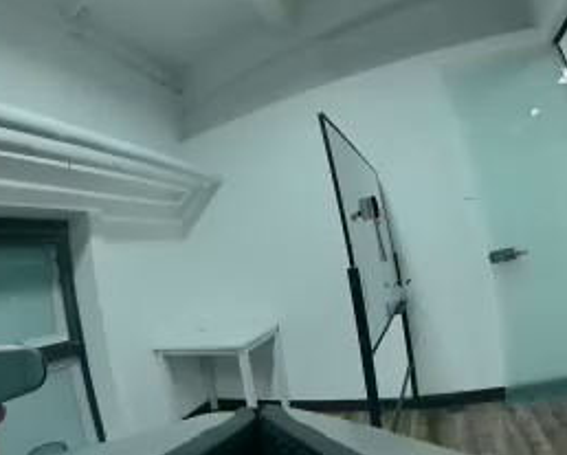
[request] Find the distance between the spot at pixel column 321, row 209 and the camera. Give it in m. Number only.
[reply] 2.490
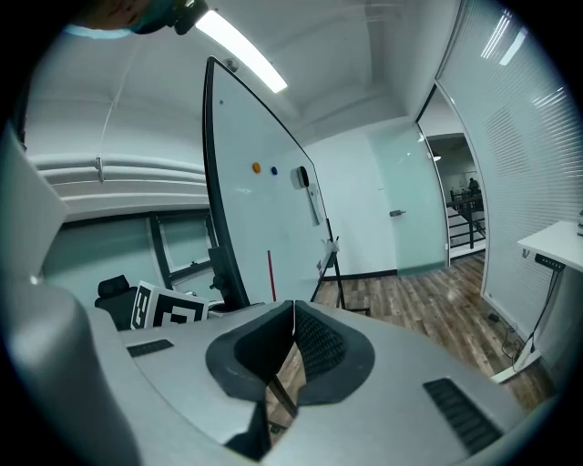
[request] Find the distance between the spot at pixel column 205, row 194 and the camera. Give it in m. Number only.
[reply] 1.881
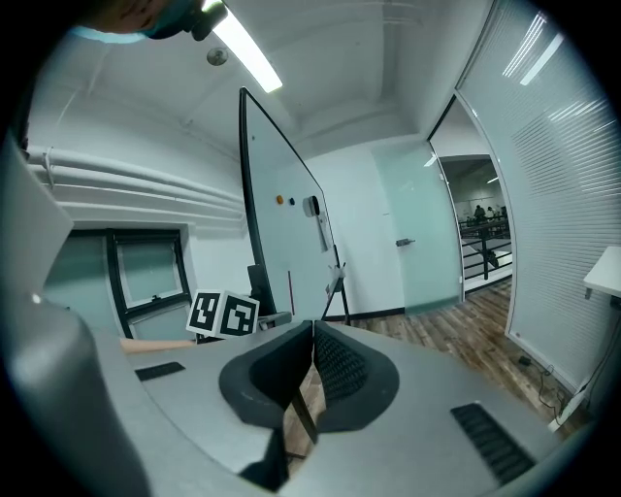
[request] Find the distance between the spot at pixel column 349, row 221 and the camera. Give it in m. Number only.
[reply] 1.921
